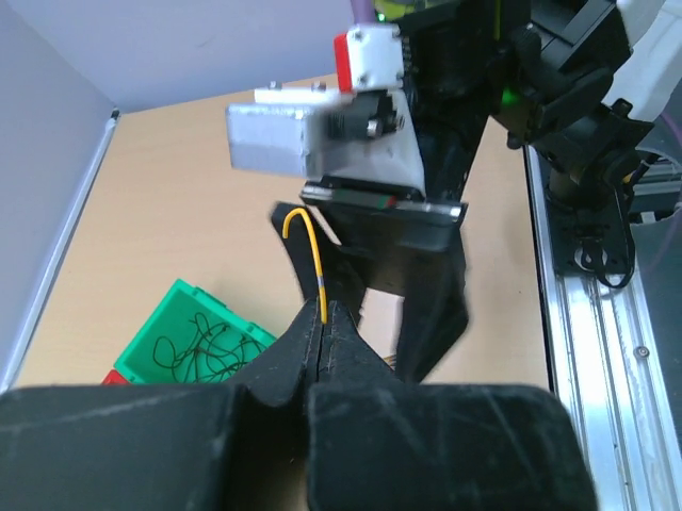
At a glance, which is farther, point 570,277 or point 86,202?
point 86,202

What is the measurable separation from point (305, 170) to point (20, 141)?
73.0 cm

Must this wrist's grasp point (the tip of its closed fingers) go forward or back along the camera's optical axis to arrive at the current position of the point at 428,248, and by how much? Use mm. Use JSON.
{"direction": "forward", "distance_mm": 24}

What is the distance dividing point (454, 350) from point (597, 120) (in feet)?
0.818

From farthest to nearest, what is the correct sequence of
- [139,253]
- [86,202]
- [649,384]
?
[86,202] > [139,253] > [649,384]

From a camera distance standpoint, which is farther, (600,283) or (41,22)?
(41,22)

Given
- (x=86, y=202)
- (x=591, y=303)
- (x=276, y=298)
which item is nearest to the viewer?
(x=591, y=303)

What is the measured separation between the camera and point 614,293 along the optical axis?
415 mm

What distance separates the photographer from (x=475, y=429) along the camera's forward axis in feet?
0.104

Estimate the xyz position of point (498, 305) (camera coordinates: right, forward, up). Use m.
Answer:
(0.165, 0.446, -0.047)

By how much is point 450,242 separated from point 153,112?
77.6 centimetres

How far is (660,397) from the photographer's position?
1.204 ft

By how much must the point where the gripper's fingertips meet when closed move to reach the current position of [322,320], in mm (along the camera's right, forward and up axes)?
(0, -31, -1)

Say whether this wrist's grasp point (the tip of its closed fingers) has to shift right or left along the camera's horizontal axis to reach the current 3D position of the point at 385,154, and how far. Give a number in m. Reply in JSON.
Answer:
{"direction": "right", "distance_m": 0.023}

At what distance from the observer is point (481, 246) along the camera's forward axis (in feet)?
1.577

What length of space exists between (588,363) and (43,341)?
0.716 meters

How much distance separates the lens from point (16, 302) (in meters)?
0.635

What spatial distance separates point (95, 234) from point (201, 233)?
8.33 inches

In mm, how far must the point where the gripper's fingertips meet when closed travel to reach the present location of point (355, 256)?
65

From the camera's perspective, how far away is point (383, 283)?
218mm

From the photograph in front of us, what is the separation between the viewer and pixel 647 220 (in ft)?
1.429

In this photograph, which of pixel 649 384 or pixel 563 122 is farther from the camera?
pixel 649 384

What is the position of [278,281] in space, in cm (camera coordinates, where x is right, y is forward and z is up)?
(-8.4, 53.9, -2.6)

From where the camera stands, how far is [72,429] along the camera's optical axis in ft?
0.104

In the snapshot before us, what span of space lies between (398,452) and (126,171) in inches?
32.01

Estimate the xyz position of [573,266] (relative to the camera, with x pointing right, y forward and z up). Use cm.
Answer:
(24.0, 43.2, -0.5)

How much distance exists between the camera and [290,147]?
0.458 feet
